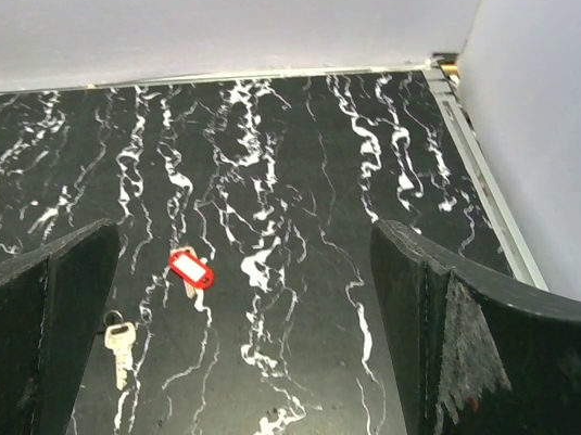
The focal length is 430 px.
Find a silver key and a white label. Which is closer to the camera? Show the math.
Silver key: at (120, 336), depth ≈ 36.1 cm
White label: at (185, 264), depth ≈ 40.1 cm
Comparison: 36.1 < 40.1
Closer: silver key
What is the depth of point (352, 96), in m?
0.56
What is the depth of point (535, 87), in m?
0.43
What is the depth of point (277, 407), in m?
0.32
